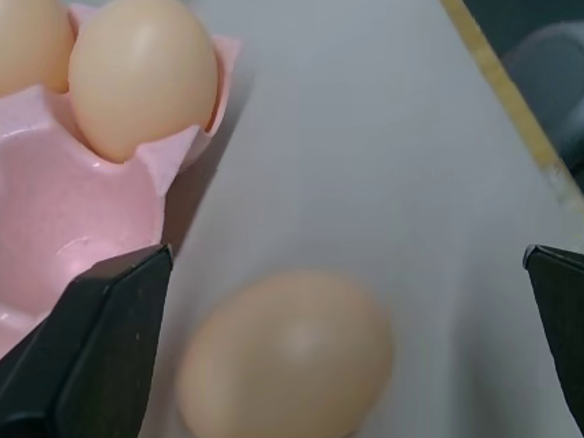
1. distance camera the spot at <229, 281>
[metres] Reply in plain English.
The spot at <229, 281> has a depth from the camera of 0.145 metres.
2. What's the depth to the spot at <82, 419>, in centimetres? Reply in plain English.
The depth of the spot at <82, 419> is 6.3 centimetres.
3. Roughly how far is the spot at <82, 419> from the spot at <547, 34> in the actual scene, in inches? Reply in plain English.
Measured point to point, the spot at <82, 419> and the spot at <547, 34> are 15.0 inches apart.
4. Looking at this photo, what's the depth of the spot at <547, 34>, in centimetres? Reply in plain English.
The depth of the spot at <547, 34> is 35.6 centimetres.
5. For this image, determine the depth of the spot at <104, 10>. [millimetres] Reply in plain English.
The spot at <104, 10> appears at a camera distance of 141 millimetres.
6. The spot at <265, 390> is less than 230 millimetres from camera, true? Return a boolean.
true
